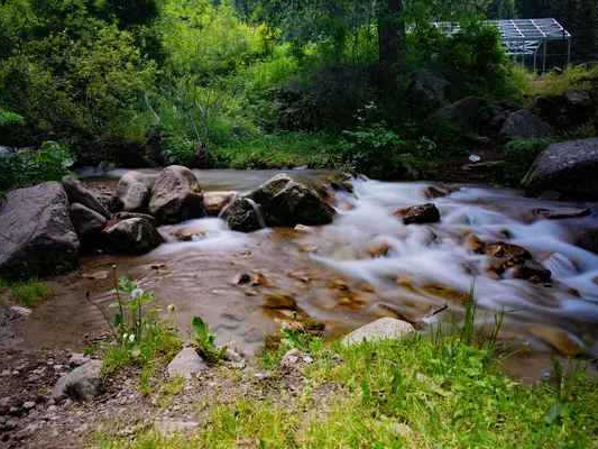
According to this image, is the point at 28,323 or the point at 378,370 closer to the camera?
the point at 378,370

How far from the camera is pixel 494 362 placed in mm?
3418

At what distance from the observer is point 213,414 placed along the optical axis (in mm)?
2453

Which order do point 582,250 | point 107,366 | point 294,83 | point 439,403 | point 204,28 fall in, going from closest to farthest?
point 439,403, point 107,366, point 582,250, point 204,28, point 294,83

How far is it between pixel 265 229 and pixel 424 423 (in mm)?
5883

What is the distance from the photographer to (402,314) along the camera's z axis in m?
4.88

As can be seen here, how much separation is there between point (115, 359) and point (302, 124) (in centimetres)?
1524

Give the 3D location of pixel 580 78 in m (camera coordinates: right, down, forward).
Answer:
(11.09, -5.77, 16.06)

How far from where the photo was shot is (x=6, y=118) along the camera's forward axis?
6069 millimetres

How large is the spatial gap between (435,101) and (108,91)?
1112 cm

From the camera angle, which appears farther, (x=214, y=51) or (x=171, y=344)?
(x=214, y=51)

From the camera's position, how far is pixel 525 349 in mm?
4025

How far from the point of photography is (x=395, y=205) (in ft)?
30.1

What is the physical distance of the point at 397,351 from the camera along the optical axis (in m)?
3.16

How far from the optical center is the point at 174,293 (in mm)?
5156

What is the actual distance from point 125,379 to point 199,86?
45.9 feet

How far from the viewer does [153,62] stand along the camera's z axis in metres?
13.6

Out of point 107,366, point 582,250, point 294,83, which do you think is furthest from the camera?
point 294,83

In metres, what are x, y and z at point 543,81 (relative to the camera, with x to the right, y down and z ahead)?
(10.61, -6.21, 17.67)

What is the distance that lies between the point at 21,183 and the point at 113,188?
307 cm

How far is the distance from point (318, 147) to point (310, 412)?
12.1 m

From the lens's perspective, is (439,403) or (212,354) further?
(212,354)

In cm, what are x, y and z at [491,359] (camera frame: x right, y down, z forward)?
(149, 105, 314)
